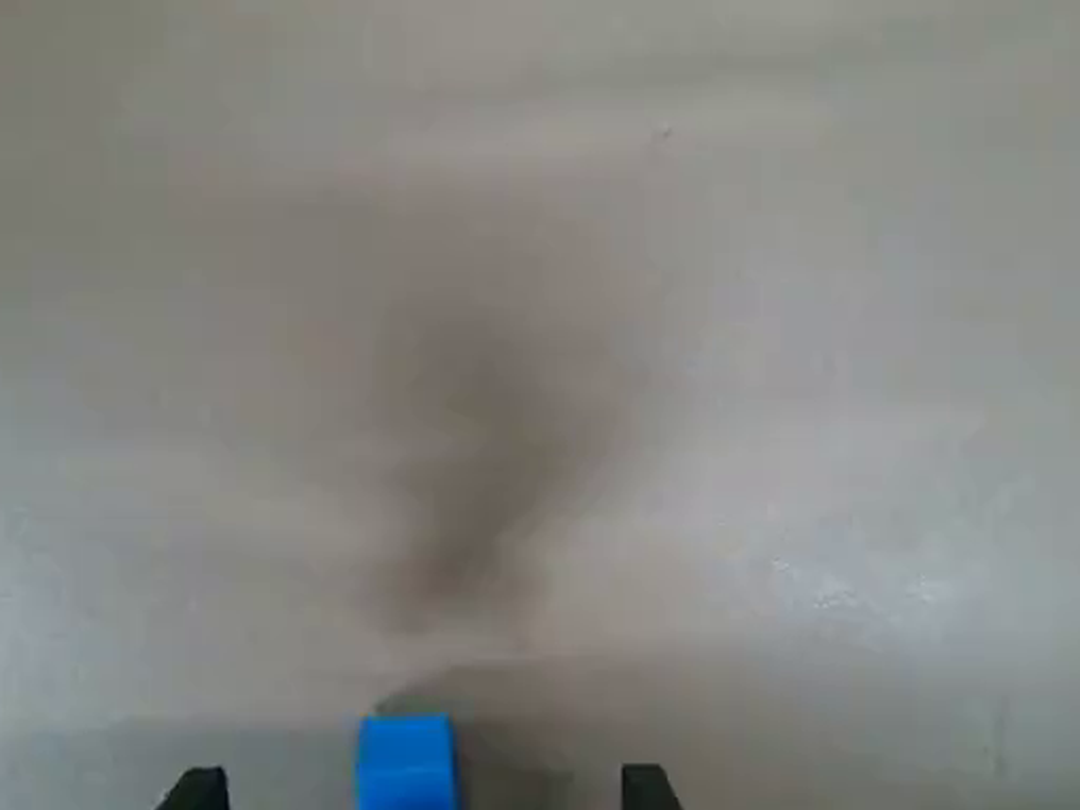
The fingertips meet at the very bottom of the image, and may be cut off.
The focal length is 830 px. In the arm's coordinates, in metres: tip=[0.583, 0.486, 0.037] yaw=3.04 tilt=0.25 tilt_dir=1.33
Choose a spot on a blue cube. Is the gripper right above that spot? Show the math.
Blue cube: pixel (407, 800)
Spot straight below the gripper: (431, 783)
Gap right in the image ≈ -0.005 m
Gap up in the image ≈ -0.001 m
Image right, in the arm's axes = (cos(yaw), sin(yaw)) = (cos(3.04), sin(3.04)) = (-0.995, 0.101)
Image up, in the arm's axes = (-sin(yaw), cos(yaw)) = (-0.101, -0.995)
Move = gap right * image right + gap up * image up = -0.005 * (-0.995, 0.101) + (-0.001) * (-0.101, -0.995) = (0.005, 0.000) m
New position = tip + move = (0.583, 0.486) + (0.005, 0.000) = (0.588, 0.486) m
Distance to move = sqrt(0.005^2 + 0.000^2) = 0.005 m
Lined up (within 0.02 m)? 0.005 < 0.02, so yes
